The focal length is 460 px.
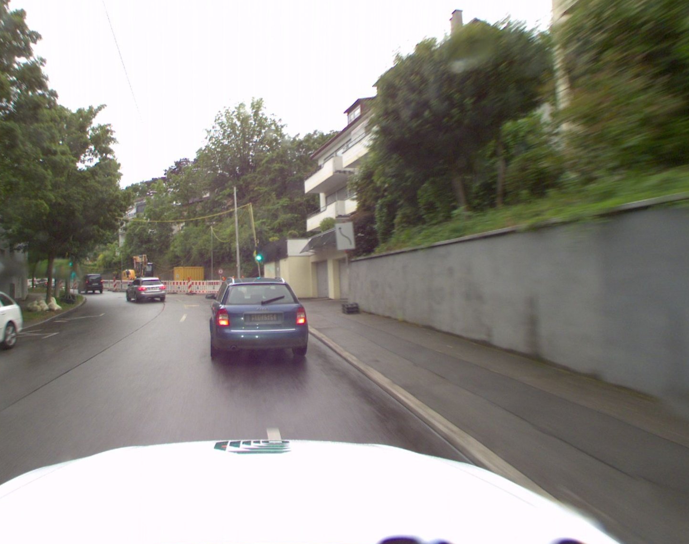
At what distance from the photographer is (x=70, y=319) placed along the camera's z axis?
1704 centimetres

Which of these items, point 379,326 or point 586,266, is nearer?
point 586,266

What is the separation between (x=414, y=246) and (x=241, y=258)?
26.8 meters

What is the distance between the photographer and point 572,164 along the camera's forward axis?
772 centimetres

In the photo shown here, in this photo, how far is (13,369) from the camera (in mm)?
6866

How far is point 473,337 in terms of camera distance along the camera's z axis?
355 inches

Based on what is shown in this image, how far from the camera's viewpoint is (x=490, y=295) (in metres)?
8.51

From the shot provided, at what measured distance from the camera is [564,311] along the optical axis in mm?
6808

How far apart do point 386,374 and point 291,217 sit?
32.0 metres

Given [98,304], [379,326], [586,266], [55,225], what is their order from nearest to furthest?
[586,266]
[379,326]
[55,225]
[98,304]

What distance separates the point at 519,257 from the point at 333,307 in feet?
37.1

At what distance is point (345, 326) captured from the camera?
11.8 metres

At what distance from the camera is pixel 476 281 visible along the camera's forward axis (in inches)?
353

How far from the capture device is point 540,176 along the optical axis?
32.7 ft

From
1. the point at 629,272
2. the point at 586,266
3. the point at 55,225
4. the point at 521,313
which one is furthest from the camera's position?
the point at 55,225

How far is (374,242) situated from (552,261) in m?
10.1

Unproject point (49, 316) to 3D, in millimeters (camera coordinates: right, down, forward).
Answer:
(-12788, 1925, 17837)

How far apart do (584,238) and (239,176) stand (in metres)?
49.4

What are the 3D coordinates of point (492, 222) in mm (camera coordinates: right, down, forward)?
(2432, -852, 8688)

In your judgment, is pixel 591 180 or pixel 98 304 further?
pixel 98 304

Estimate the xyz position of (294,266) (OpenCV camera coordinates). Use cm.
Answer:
(-299, -32, 2631)

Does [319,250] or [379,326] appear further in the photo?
[319,250]

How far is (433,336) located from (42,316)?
16585 millimetres
